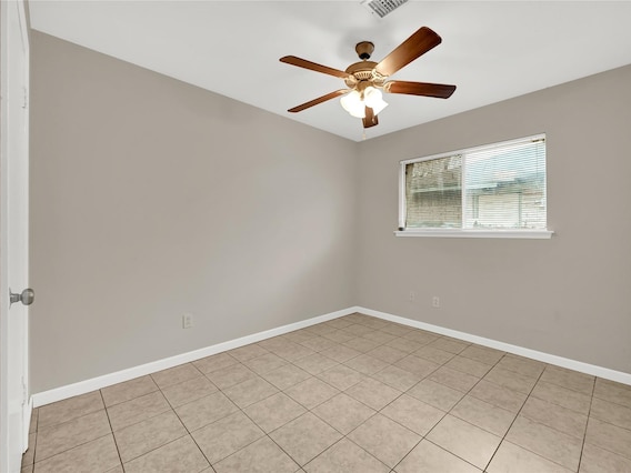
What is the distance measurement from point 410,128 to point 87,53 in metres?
3.30

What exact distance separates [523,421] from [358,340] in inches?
67.0

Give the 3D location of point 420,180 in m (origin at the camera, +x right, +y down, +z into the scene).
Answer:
(1.40, -0.74, 3.80)

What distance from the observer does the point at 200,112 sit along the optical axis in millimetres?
2857

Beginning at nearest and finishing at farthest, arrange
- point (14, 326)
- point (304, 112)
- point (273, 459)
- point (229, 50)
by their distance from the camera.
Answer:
point (14, 326)
point (273, 459)
point (229, 50)
point (304, 112)

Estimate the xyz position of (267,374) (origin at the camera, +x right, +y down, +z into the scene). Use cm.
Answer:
(-41, 119, 255)

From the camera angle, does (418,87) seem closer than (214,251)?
Yes

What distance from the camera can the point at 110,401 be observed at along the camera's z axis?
2184mm

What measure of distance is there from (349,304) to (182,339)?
7.75 feet

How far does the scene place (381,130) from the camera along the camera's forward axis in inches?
154

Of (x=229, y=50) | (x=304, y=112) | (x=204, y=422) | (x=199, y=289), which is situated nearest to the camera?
(x=204, y=422)

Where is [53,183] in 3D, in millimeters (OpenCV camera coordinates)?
(-1847, -375, 2180)

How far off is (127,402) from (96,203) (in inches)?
58.5

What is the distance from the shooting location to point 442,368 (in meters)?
2.60

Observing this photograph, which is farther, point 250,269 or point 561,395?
point 250,269

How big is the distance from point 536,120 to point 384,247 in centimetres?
218

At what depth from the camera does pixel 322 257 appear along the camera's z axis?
157 inches

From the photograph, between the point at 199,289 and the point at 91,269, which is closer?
the point at 91,269

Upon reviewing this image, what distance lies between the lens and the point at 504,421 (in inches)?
72.9

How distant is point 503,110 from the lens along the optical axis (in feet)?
9.61

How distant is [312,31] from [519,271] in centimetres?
283

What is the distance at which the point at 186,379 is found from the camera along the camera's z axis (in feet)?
8.18

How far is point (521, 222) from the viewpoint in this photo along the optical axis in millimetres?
2895
